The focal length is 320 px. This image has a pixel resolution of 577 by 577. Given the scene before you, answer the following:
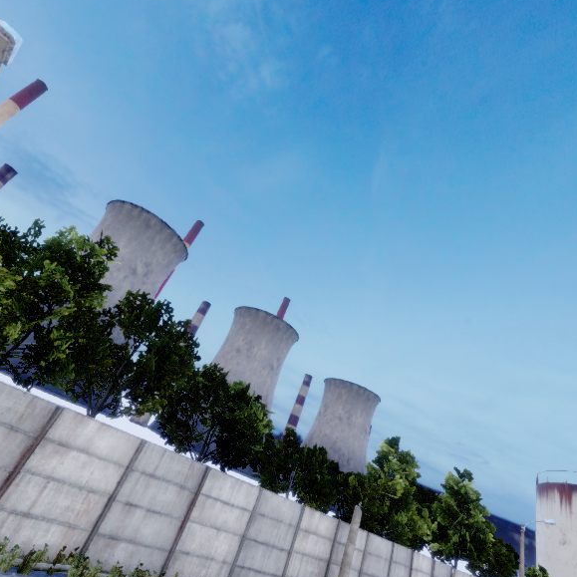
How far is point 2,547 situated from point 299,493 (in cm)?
1650

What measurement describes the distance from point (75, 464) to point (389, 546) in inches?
753

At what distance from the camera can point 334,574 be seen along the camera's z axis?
16.7 m

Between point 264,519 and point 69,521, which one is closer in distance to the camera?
point 69,521

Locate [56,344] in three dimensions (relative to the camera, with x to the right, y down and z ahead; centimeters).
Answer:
(-928, 222, 1244)

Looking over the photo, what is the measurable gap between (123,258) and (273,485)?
67.6 m

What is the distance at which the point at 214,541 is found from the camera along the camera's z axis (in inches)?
499

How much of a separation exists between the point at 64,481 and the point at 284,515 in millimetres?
9738

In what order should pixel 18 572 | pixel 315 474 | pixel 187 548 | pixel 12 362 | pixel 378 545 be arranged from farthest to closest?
pixel 12 362 > pixel 315 474 > pixel 378 545 > pixel 187 548 > pixel 18 572

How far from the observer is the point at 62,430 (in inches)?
385

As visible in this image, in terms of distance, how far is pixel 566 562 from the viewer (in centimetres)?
8304

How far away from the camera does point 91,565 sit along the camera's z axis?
9512 mm

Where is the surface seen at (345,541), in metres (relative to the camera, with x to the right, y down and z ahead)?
(2.98, 13.48, 17.52)

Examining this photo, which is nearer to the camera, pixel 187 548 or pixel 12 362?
pixel 187 548

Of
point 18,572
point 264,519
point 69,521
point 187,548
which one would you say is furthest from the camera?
point 264,519

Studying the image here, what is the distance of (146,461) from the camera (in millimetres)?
11340

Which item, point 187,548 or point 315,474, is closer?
point 187,548

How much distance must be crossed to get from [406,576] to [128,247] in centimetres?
7632

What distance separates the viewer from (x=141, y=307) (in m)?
16.7

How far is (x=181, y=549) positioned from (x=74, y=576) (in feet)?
12.5

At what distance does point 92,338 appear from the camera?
13224 millimetres

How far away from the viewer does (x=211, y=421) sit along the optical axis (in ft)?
66.2

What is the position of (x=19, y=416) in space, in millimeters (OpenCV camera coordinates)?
(-7795, 3682, 9032)
